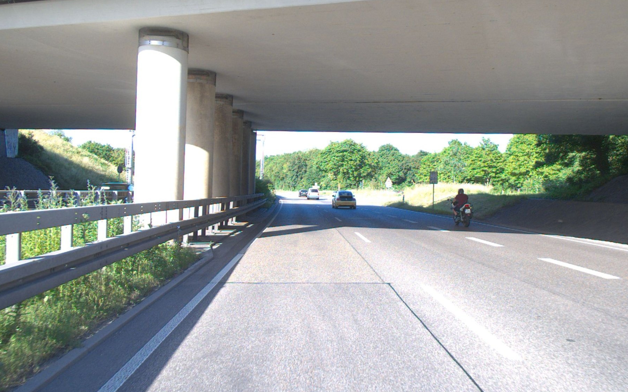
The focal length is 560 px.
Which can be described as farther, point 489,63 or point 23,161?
point 23,161

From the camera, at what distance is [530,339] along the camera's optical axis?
5.97m

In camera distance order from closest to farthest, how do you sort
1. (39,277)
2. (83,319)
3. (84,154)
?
1. (39,277)
2. (83,319)
3. (84,154)

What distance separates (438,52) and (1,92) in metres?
22.2

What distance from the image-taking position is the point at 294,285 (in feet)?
30.8

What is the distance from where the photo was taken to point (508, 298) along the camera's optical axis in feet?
27.1

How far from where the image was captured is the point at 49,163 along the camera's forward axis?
5756 centimetres

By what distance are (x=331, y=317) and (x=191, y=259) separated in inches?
204

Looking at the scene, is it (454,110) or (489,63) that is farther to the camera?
(454,110)

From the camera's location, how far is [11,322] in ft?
16.9

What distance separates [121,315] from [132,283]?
1.09m

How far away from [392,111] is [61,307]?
23.4m

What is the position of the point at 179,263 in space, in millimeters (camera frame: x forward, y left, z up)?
(10305, 2442, -1172)

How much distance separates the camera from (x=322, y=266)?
1174cm

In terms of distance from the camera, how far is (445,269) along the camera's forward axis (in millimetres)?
11304

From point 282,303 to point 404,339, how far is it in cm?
239

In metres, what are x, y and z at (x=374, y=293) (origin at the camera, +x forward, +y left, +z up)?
(8.77, -0.95, -1.45)

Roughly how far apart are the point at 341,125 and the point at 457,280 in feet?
83.9

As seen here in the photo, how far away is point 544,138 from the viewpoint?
133ft

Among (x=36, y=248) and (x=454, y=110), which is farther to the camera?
(x=454, y=110)

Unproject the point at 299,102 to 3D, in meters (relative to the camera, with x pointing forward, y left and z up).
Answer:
(26.31, 0.68, 4.16)

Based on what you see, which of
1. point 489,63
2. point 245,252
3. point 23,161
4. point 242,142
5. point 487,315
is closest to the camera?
point 487,315

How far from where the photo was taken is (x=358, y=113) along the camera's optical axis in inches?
1145
